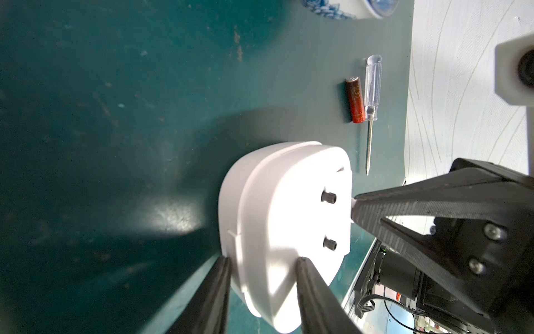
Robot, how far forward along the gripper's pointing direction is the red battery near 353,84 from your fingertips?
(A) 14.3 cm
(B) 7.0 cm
A
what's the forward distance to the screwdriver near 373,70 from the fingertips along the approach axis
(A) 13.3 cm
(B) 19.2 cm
B
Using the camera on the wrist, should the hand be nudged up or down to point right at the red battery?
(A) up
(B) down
A
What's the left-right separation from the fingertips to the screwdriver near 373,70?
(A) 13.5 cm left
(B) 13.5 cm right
B
